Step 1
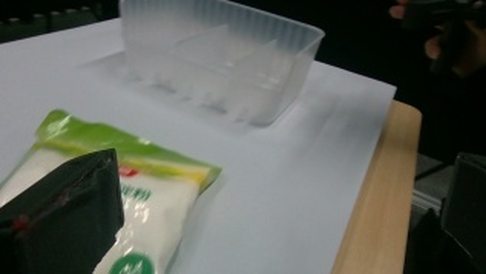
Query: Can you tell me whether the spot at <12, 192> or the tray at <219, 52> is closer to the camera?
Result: The spot at <12, 192>.
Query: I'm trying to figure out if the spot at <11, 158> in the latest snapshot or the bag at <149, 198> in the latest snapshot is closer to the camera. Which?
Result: The bag at <149, 198> in the latest snapshot.
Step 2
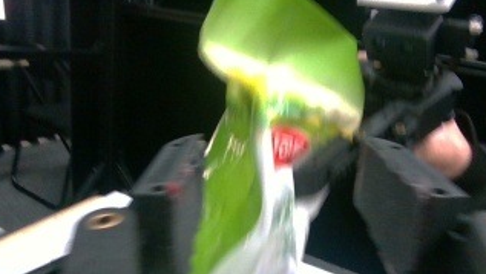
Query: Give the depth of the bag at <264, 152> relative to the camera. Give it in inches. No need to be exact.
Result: ~6 inches.
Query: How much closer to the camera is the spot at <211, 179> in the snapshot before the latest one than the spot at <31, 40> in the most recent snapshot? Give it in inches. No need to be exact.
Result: 70 inches.
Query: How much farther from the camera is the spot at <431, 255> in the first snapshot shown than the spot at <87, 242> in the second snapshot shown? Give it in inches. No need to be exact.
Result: 9 inches.
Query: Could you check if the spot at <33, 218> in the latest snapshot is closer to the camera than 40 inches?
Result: No.
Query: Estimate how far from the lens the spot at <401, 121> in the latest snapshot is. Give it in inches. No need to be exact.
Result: ~8 inches.
